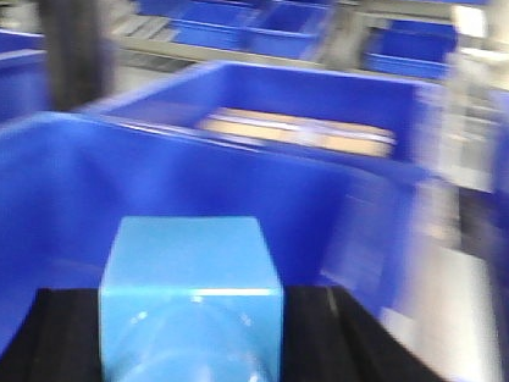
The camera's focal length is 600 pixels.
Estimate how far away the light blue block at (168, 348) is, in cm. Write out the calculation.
True span ≈ 3.0 cm
Endpoints: (100, 348), (281, 348)
Span in pixels = 281 - 100 = 181 px
Distance = focal length × true span / span in pixels = 600 × 3.0 / 181 = 9.9 cm
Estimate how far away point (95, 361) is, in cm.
9.3
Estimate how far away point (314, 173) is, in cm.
50.9
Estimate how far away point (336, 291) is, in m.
0.111
